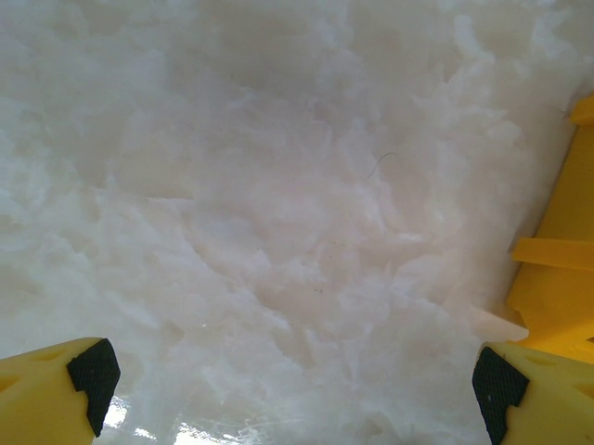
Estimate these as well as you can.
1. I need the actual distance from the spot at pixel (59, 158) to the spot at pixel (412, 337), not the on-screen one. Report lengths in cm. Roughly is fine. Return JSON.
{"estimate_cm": 21}
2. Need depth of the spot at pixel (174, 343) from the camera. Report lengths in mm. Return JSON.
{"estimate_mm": 186}
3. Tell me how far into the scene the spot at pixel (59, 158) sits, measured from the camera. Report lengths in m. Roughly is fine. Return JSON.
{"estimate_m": 0.18}
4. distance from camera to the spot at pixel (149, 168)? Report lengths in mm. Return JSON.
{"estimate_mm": 184}
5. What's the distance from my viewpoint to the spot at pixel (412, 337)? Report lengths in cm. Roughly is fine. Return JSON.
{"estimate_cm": 20}
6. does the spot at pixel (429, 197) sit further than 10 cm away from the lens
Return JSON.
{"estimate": true}
